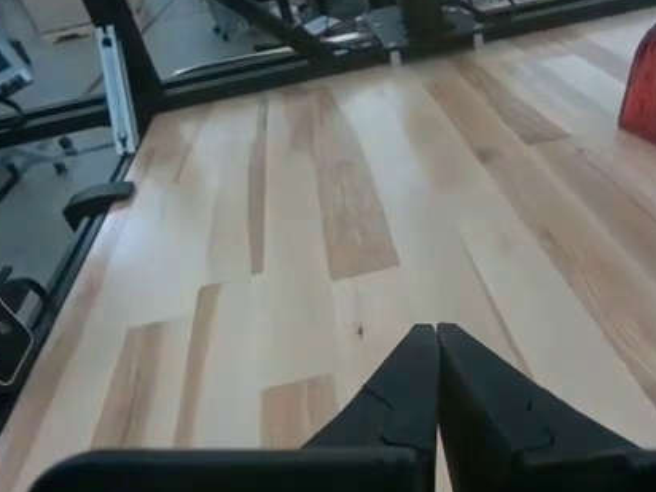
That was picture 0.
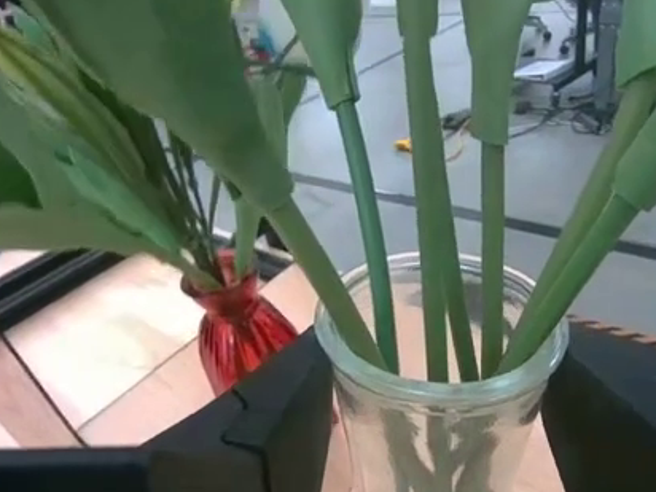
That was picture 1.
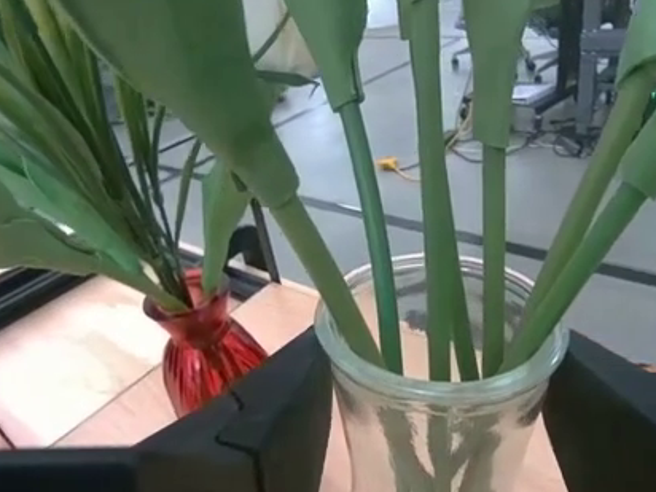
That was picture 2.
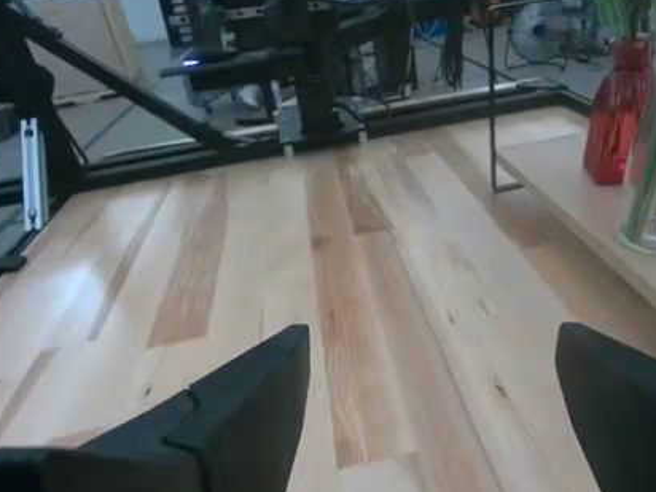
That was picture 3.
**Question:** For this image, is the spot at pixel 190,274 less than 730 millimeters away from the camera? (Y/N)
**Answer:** Y.

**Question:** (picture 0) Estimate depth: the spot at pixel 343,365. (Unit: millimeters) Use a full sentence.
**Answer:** The z-distance from the camera to the spot at pixel 343,365 is 273 millimeters.

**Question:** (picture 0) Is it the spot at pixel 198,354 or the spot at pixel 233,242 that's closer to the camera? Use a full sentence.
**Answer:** Of the spot at pixel 198,354 and the spot at pixel 233,242, the camera is closer to the spot at pixel 198,354.

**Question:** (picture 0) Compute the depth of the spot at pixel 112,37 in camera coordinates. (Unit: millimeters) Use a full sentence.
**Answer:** The distance between the lens and the spot at pixel 112,37 is 604 millimeters.

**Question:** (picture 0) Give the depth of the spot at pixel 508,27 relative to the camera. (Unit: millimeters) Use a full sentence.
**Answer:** Relative to the camera, the spot at pixel 508,27 sits at a depth of 638 millimeters.

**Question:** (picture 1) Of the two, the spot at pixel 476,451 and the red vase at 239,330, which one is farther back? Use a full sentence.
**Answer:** Of the spot at pixel 476,451 and the red vase at 239,330, the one with the larger depth is the red vase at 239,330.

